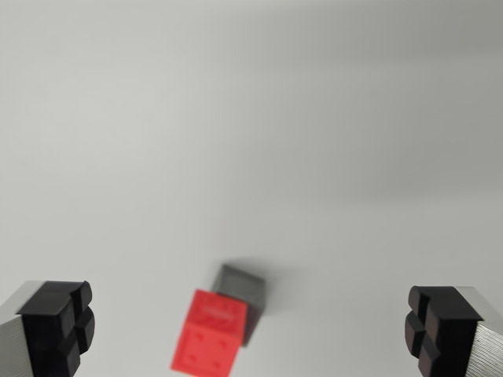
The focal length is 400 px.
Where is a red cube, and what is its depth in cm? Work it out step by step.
Location: (210, 341)
Edge pixels: (183, 327), (240, 345)
Size in pixels = sqrt((240 - 183)^2 + (345 - 327)^2) = 60 px
Physical size: about 5.3 cm
Distance = focal length * physical size / size in pixels = 400 * 5.3 / 60 = 35.3 cm
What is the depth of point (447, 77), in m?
0.378
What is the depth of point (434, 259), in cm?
44.0
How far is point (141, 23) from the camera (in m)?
0.368
